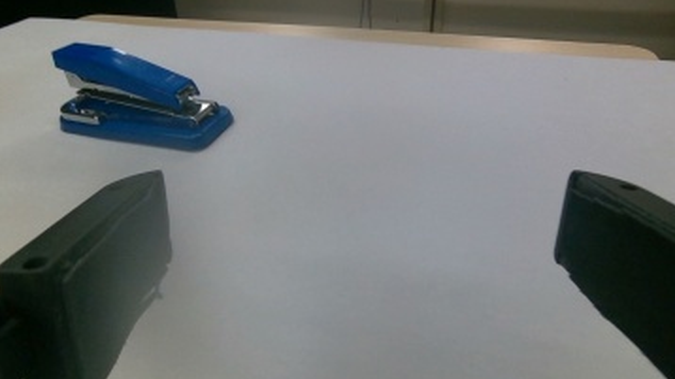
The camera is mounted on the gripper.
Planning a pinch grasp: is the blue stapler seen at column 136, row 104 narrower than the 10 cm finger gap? yep
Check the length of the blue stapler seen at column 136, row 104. 12.1 cm
